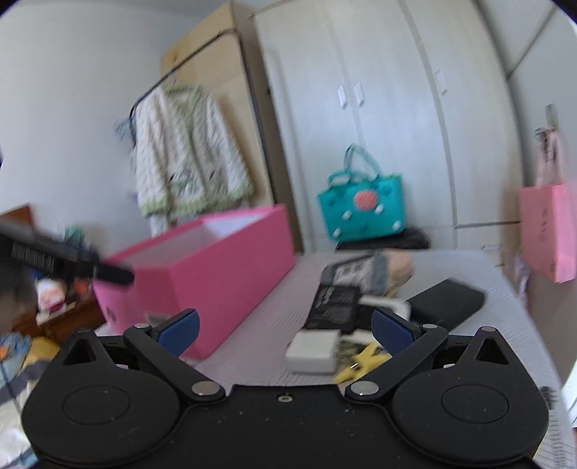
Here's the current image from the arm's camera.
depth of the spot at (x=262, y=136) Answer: 135 cm
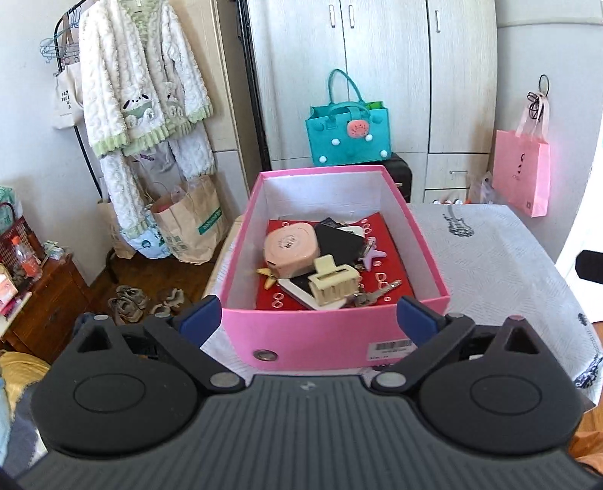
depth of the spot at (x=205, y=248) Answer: 124 cm
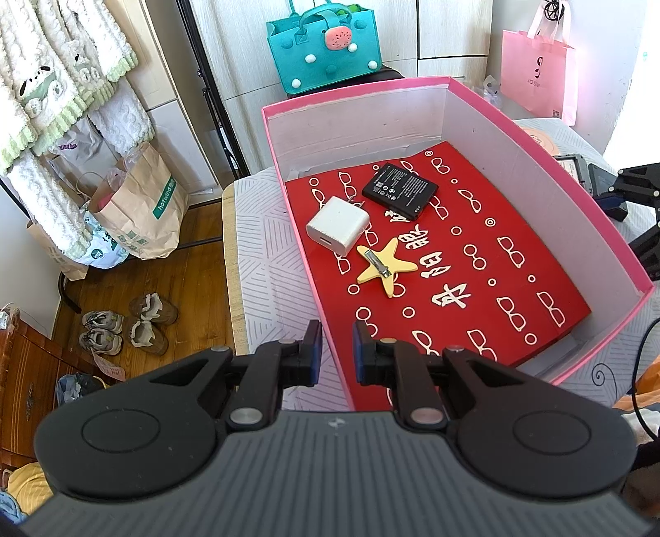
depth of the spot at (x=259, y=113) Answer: 98 cm
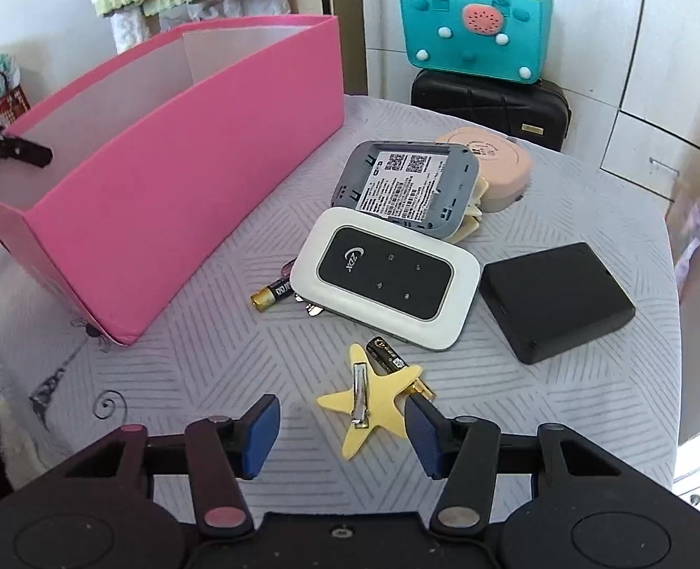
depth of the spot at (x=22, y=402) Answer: 19 cm
